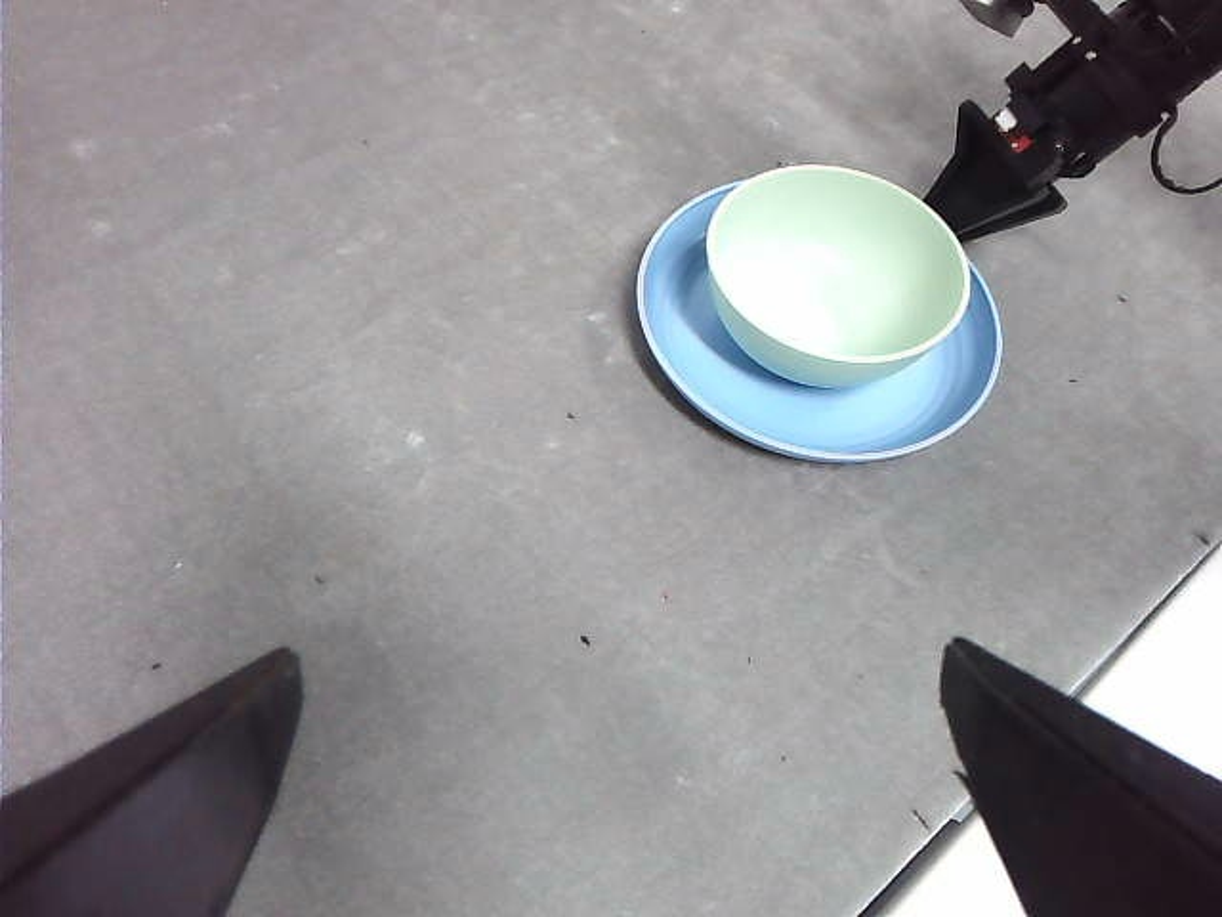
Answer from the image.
| the green bowl located at <842, 277> est. width | 13 cm |
